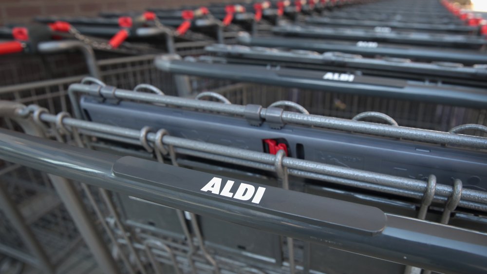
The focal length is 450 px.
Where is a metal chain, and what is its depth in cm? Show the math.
Pixel: (89, 40)
Endpoints: (69, 30), (111, 48)
Span in pixels = sqrt((111 - 69)**2 + (48 - 30)**2) = 46 px
True span ~ 11.7 cm
Distance = focal length * true span / span in pixels = 450 * 11.7 / 46 = 114.5 cm
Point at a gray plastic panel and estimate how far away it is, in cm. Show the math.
Pixel: (258, 197)
Endpoints: (114, 164), (384, 224)
Span in pixels = sqrt((384 - 114)**2 + (224 - 164)**2) = 277 px
True span ~ 23.8 cm
Distance = focal length * true span / span in pixels = 450 * 23.8 / 277 = 38.7 cm
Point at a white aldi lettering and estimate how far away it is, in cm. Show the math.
Pixel: (238, 193)
Endpoints: (203, 186), (263, 195)
Span in pixels = sqrt((263 - 203)**2 + (195 - 186)**2) = 61 px
True span ~ 5.3 cm
Distance = focal length * true span / span in pixels = 450 * 5.3 / 61 = 39.1 cm
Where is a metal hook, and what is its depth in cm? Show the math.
Pixel: (375, 116)
Endpoints: (355, 115), (397, 122)
Span in pixels = sqrt((397 - 355)**2 + (122 - 115)**2) = 43 px
True span ~ 4.5 cm
Distance = focal length * true span / span in pixels = 450 * 4.5 / 43 = 47.1 cm
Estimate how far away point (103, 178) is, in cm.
43.9
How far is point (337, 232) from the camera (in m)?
0.36
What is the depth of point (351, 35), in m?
1.14
